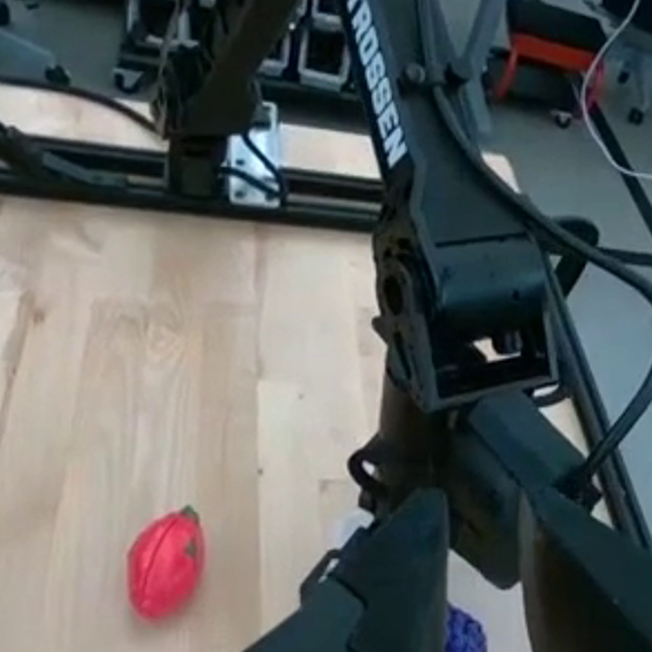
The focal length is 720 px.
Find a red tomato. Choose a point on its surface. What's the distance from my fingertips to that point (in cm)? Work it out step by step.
Where the fingertips would meet: at (480, 516), depth: about 10.9 cm
Red tomato: at (168, 552), depth: about 46.6 cm
Ahead = object depth - fingertip depth = 46.6 - 10.9 = 35.7 cm
Right of the fingertips: about -16.8 cm
Down from the fingertips: about 8.5 cm
Total distance = sqrt(ahead^2 + right^2 + down^2) = sqrt(35.7^2 + (-16.8)^2 + 8.5^2) = 40.4 cm
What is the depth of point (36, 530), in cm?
49.4
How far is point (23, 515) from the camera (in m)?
0.498
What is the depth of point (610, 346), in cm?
212.8
